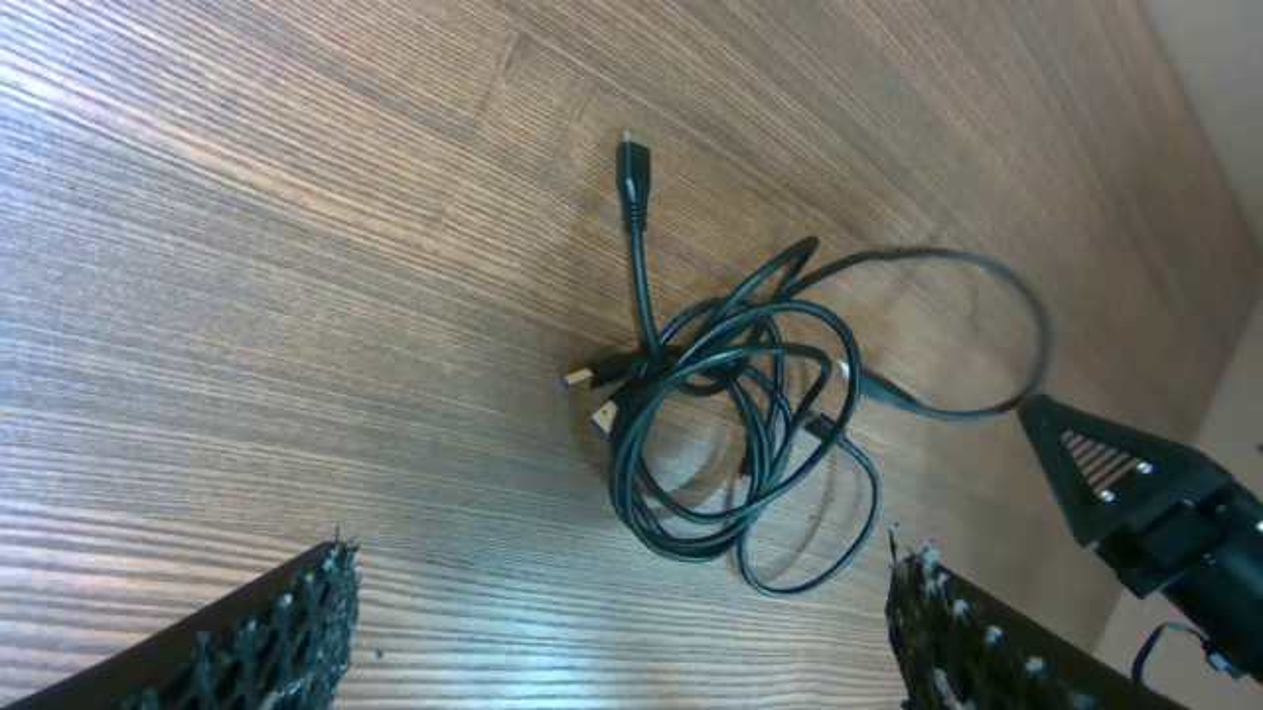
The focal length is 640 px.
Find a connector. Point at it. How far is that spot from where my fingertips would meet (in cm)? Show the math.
Where the fingertips would meet: at (626, 583), depth ≈ 9.5 cm
Connector: at (634, 154), depth ≈ 28.4 cm
Forward = object depth − fingertip depth = 28.4 − 9.5 = 18.9 cm
Right of the fingertips ≈ 0.2 cm
Down from the fingertips ≈ -12.3 cm
Distance = √(forward² + right² + down²) = √(18.9² + 0.2² + (-12.3)²) = 22.6 cm
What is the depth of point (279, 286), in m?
0.228
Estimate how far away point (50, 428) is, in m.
0.204
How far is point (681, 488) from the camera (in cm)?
35.5
